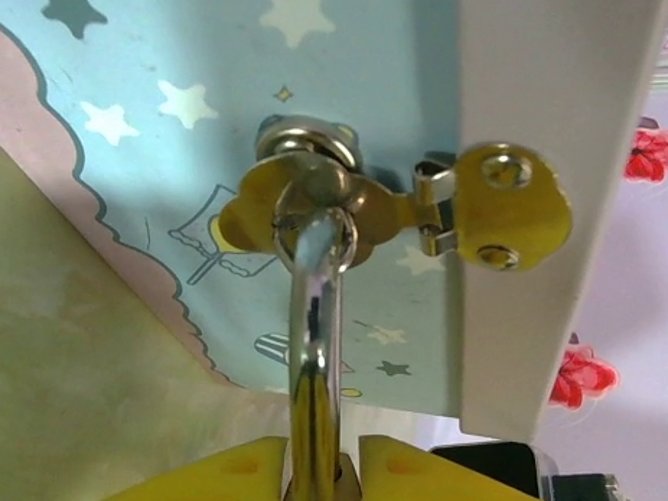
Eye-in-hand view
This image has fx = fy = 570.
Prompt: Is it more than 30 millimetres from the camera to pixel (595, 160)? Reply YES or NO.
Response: YES

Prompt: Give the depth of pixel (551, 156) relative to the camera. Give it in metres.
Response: The depth is 0.063 metres.

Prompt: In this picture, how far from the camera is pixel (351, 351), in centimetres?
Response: I'd say 11.5 centimetres.

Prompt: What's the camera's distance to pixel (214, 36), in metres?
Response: About 0.061 metres from the camera.

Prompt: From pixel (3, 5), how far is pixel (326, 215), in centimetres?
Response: About 4.3 centimetres apart.

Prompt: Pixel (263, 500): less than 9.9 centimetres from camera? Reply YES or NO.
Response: YES

